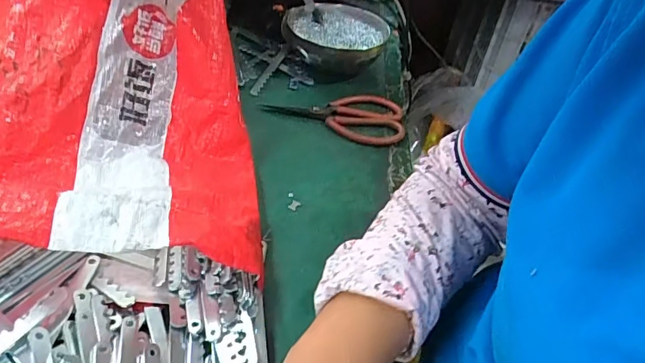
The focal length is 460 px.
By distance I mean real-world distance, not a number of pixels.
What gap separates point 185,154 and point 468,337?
0.316m

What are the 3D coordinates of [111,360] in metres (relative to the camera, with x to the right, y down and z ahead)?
(-0.150, 0.127, 0.328)

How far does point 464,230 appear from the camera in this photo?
355 mm

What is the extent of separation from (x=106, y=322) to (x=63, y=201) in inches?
3.84

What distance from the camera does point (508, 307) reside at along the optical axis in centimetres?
24.8

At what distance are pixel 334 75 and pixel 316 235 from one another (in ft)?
0.917

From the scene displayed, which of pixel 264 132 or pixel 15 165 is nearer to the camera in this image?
pixel 15 165

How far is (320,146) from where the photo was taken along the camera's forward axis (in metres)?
0.555

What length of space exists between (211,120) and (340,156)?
155 mm

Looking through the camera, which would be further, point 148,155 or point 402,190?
point 148,155

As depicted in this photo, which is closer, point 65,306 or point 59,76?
point 65,306

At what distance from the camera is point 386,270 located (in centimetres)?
32.1

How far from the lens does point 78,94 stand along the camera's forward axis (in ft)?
1.342

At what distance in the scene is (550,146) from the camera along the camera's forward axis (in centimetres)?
25.9

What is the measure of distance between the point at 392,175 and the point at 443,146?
0.164 metres

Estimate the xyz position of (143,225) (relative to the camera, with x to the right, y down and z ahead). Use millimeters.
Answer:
(-137, 34, 354)

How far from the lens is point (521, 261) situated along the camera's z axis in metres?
0.251

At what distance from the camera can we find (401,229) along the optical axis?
13.78 inches

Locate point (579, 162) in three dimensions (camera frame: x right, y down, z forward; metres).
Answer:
(0.135, -0.010, 0.243)

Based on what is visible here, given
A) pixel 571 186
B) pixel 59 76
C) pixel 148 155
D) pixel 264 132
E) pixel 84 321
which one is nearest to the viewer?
pixel 571 186

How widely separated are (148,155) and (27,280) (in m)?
0.145

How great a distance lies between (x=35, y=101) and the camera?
38.2 cm

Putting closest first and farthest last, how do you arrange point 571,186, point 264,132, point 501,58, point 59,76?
point 571,186 → point 59,76 → point 264,132 → point 501,58
